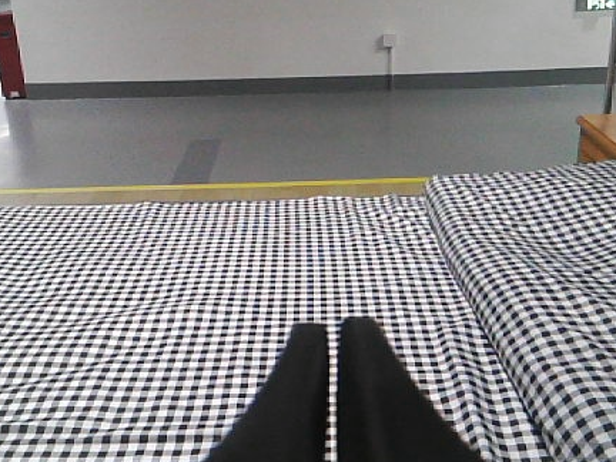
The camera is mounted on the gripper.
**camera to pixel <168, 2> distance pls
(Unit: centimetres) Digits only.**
421.8

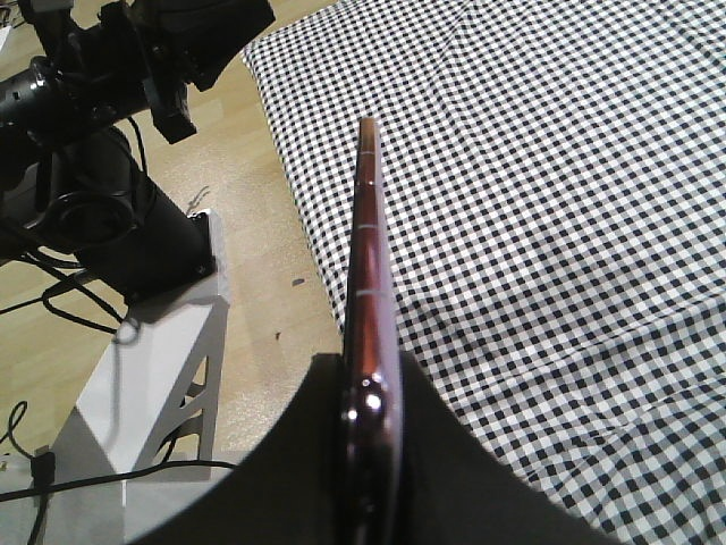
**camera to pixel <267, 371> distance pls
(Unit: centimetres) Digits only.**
133.2

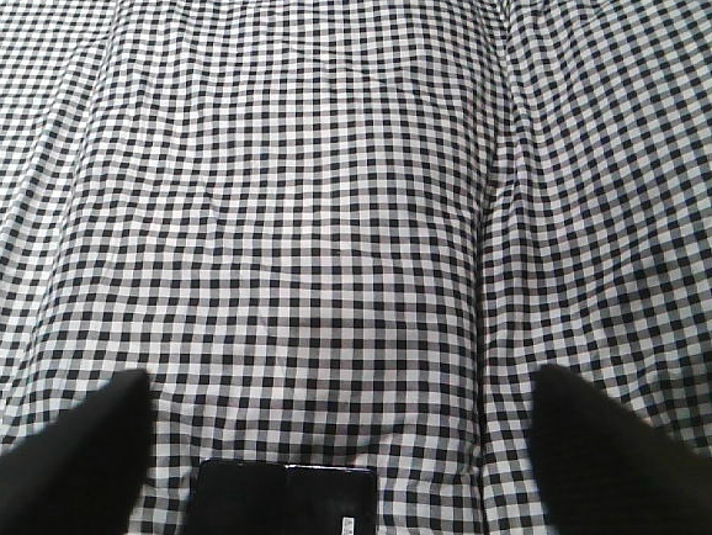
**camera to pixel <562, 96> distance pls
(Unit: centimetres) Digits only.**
78.2

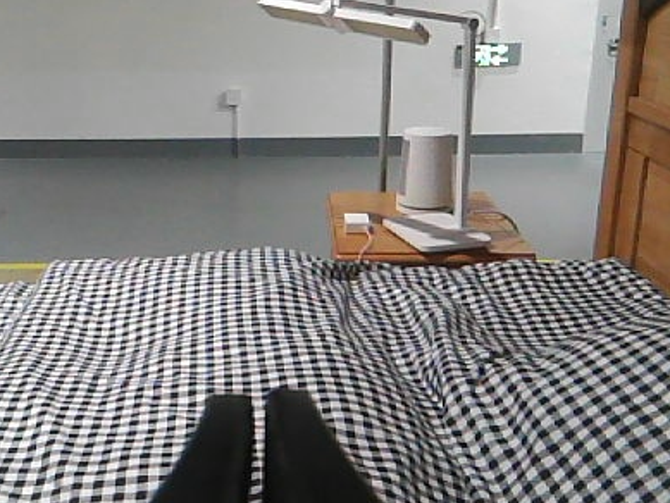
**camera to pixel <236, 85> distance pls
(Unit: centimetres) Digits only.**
440.8

